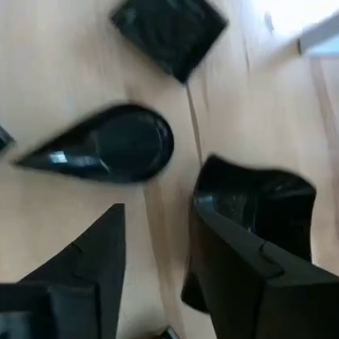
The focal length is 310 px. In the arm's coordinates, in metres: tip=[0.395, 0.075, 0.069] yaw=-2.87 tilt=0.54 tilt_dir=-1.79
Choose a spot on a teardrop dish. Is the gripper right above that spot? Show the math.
Teardrop dish: at (107, 143)
Where the gripper would land: (116, 211)
Error right in the image ≈ -0.008 m
Error up in the image ≈ 0.040 m
Image right, in the arm's axes = (cos(yaw), sin(yaw)) = (cos(-2.87), sin(-2.87)) = (-0.963, -0.268)
Image up, in the arm's axes = (-sin(yaw), cos(yaw)) = (0.268, -0.963)
Move = error right × image right + error up × image up = -0.008 × (-0.963, -0.268) + 0.040 × (0.268, -0.963) = (0.018, -0.036) m
New position = tip + move = (0.395, 0.075) + (0.018, -0.036) = (0.413, 0.039) m
Length of the move = √(0.018² + (-0.036)²) = 0.040 m
Lined up (within 0.02 m)? 0.040 ≥ 0.02, so no
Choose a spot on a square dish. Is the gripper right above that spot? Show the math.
Square dish: at (254, 211)
Where the gripper would land: (116, 211)
Error right in the image ≈ 0.085 m
Error up in the image ≈ 0.001 m
Image right, in the arm's axes = (cos(yaw), sin(yaw)) = (cos(-2.87), sin(-2.87)) = (-0.963, -0.268)
Image up, in the arm's axes = (-sin(yaw), cos(yaw)) = (0.268, -0.963)
Move = error right × image right + error up × image up = 0.085 × (-0.963, -0.268) + 0.001 × (0.268, -0.963) = (-0.082, -0.024) m
New position = tip + move = (0.395, 0.075) + (-0.082, -0.024) = (0.313, 0.051) m
Length of the move = √((-0.082)² + (-0.024)²) = 0.085 m
Lined up (within 0.02 m)? 0.085 ≥ 0.02, so no
